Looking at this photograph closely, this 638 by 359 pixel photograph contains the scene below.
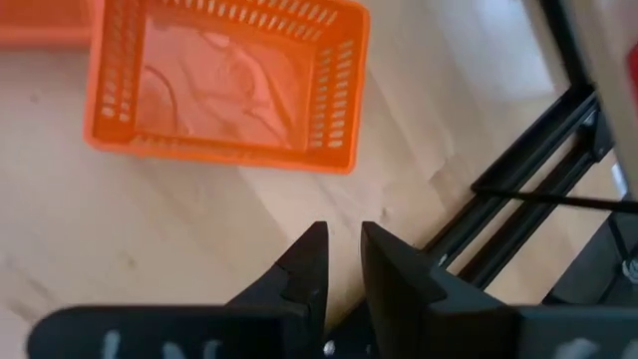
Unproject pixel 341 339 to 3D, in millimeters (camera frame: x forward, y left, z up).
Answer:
(274, -20, -135)

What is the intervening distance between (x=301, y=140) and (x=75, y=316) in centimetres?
24.5

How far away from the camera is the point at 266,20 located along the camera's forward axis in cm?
24.3

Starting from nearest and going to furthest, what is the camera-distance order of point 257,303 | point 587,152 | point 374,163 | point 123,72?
point 257,303, point 123,72, point 374,163, point 587,152

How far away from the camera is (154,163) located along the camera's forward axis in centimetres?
23.1

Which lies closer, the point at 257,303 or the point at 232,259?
the point at 257,303

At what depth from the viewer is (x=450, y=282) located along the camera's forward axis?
0.209 ft

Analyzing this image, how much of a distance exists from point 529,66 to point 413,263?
413mm

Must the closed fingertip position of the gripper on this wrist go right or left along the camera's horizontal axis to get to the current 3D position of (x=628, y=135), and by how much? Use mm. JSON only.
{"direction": "right", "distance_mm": 187}

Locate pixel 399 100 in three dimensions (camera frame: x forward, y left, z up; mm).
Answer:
(310, -78, 77)

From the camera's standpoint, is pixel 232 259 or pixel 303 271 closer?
pixel 303 271

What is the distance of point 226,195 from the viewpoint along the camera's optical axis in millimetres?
253

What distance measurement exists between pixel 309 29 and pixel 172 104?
4.63 inches

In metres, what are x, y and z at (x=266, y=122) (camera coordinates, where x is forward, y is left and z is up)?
(0.260, 0.041, 0.047)

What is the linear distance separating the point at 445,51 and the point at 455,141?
0.09 m

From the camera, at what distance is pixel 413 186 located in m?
0.33

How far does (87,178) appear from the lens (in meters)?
0.21

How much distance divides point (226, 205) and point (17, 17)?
6.76 inches

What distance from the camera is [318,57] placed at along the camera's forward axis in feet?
0.88

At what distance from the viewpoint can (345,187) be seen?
295 millimetres

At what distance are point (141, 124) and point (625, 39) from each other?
30.5cm

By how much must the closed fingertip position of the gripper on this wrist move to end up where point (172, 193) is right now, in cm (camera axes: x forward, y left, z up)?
(12.9, 11.7, 0.9)

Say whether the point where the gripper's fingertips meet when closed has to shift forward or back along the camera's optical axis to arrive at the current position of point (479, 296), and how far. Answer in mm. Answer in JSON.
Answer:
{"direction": "back", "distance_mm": 50}

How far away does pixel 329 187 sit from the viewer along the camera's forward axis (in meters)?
0.29

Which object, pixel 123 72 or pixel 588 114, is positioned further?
pixel 588 114

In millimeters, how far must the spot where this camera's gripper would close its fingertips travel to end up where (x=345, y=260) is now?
200

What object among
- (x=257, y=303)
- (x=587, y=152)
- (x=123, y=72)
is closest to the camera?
(x=257, y=303)
